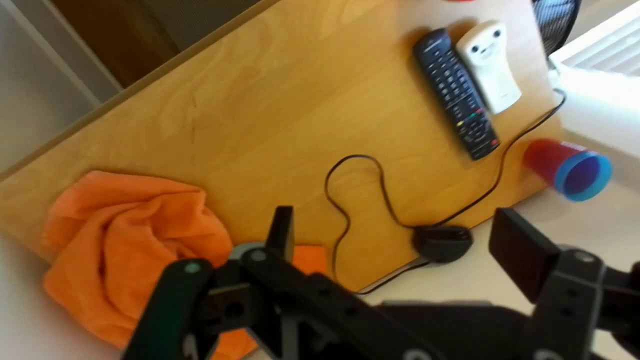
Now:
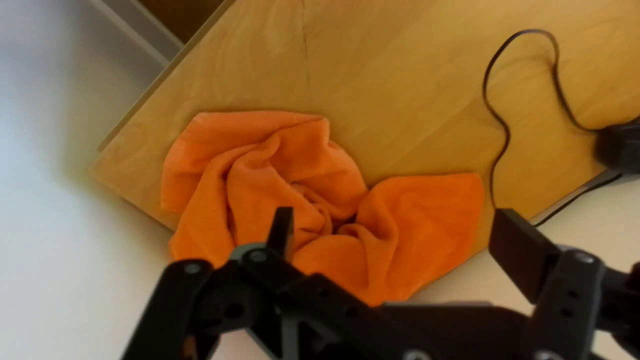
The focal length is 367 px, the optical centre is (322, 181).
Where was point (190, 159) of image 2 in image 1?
[77, 207]
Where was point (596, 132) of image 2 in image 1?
[412, 228]
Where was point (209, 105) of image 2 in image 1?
[103, 165]
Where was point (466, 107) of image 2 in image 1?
[317, 197]
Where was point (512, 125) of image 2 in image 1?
[351, 215]
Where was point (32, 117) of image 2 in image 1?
out of view
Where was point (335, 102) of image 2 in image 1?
[213, 179]
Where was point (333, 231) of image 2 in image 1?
hidden
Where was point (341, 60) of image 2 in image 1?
[221, 149]
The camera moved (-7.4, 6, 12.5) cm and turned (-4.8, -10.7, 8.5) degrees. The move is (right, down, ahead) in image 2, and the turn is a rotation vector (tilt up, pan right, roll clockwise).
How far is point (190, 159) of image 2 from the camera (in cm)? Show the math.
Same point in image 1: (77, 207)
Lens distortion: small
Without the rotation = (77, 207) rotated by (4.8, 10.7, -8.5) degrees = (170, 203)
Parallax in y = 203 - 159 = 44 px
Pixels from centre = 203 - 181 = 22 px
Depth = (focal length * move down - pixels from centre * move ahead) / parallax = (367 * 6 - 22 * 12.5) / 44 = (2202 - 275) / 44 = 1927 / 44 = 43.8 cm
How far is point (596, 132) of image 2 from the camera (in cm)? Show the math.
Same point in image 1: (412, 228)
Lens distortion: small
Without the rotation = (412, 228) rotated by (4.8, 10.7, -8.5) degrees = (492, 179)
Parallax in x = 492 - 596 = -104 px
Pixels from centre = 492 - 322 = 170 px
Depth = (focal length * move right - pixels from centre * move ahead) / parallax = (367 * (-7.4) - 170 * 12.5) / (-104) = (-2715.8 - 2125) / (-104) = -4840.8 / (-104) = 46.5 cm
